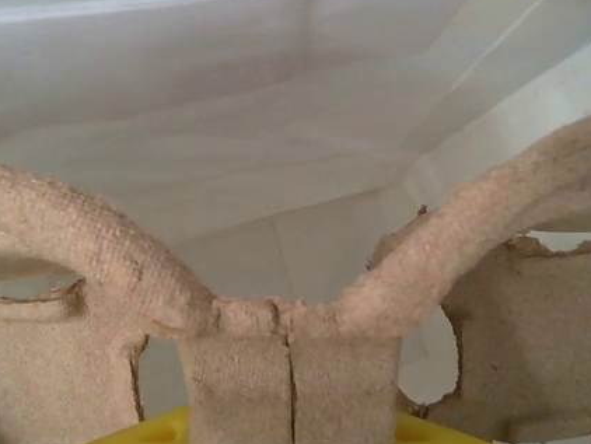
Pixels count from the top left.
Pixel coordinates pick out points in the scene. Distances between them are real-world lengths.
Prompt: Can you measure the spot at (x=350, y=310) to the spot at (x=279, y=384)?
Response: Approx. 1.2 cm

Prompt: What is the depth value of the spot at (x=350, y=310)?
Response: Approx. 6.2 cm

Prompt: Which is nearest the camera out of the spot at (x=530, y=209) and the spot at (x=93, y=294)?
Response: The spot at (x=530, y=209)

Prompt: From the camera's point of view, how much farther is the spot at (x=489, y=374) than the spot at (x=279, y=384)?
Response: Approx. 3.9 cm

